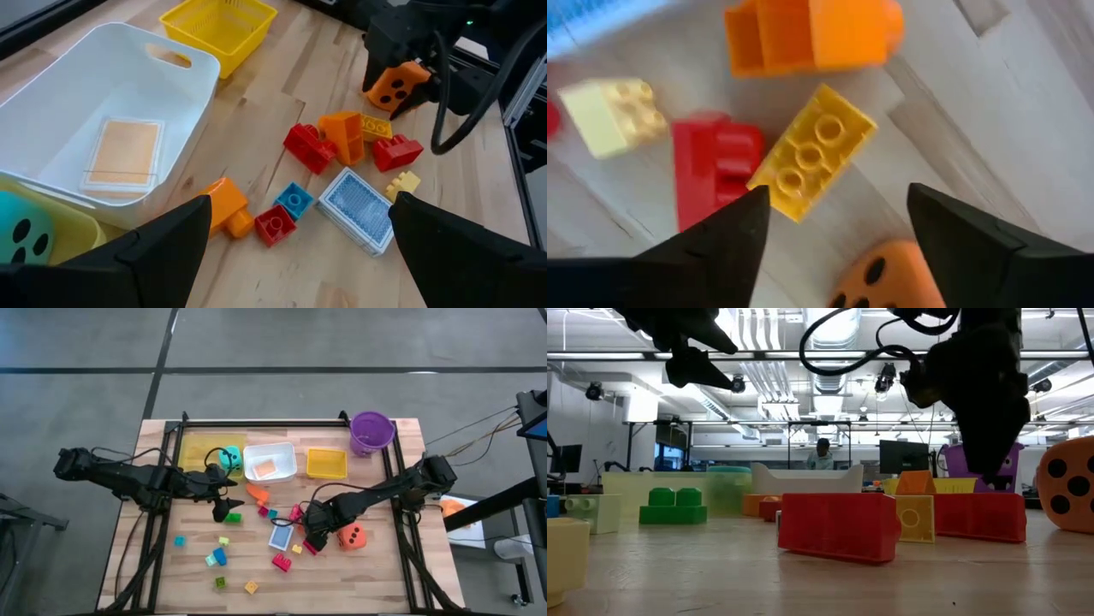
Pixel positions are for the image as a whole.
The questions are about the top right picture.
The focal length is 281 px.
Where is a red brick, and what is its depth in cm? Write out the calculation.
Position in the image: (709, 174)
Endpoints: (675, 174), (755, 169)
Span in pixels = sqrt((755 - 675)^2 + (174 - 169)^2) = 80 px
True span: about 3.7 cm
Depth = focal length * true span / span in pixels = 281 * 3.7 / 80 = 13.0 cm
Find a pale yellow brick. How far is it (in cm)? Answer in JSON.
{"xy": [612, 120], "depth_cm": 12.6}
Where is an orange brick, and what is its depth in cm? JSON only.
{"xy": [812, 31], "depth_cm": 8.6}
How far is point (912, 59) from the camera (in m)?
0.141
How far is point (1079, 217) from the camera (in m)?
0.160
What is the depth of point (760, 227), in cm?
9.1
